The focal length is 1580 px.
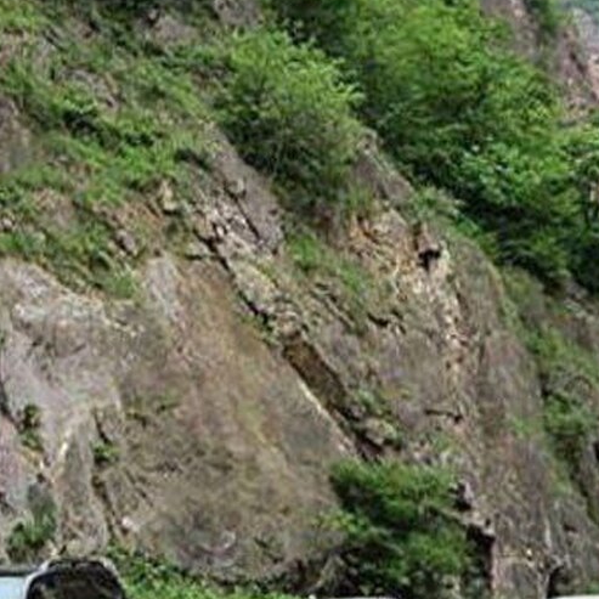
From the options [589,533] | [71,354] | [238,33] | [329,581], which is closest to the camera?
[71,354]

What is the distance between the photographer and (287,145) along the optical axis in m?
38.9

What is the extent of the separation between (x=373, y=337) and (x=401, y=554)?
6.71m

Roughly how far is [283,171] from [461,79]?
588 inches

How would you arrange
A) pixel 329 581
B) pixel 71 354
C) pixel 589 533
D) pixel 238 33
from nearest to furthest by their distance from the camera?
pixel 71 354 < pixel 329 581 < pixel 238 33 < pixel 589 533

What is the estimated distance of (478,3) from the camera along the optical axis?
65691 mm

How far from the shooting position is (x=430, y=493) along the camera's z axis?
35.4 metres

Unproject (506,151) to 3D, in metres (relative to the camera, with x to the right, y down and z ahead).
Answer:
(7.02, -5.04, 53.56)

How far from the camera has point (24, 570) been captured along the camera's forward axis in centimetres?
1359

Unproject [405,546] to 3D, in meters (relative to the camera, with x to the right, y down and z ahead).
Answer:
(2.28, 5.31, 34.52)

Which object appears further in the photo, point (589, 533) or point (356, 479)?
point (589, 533)

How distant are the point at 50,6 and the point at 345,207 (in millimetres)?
9615

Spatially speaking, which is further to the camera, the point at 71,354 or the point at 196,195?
the point at 196,195

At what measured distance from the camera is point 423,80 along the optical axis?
51.5 m

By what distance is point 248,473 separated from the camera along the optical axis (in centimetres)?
3132

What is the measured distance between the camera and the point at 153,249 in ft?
105

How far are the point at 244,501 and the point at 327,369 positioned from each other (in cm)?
603

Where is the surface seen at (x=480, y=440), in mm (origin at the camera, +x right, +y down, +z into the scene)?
(4986, 3866, 43877)

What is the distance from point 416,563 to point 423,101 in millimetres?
21079

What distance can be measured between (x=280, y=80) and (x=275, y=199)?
2.91 metres

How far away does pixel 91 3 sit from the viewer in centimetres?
3785

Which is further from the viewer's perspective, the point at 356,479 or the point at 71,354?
the point at 356,479

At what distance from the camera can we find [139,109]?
3511 cm
